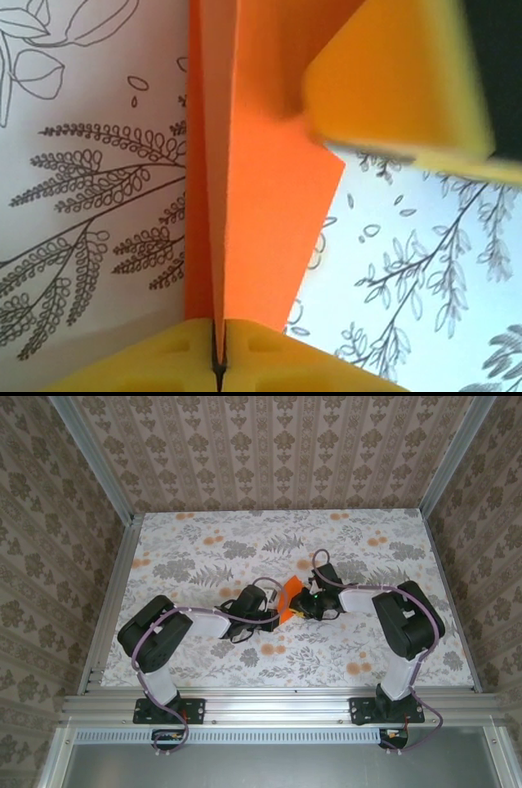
Measured at the fingertips, my distance to the orange paper near (x=263, y=46) is 6.4 cm.
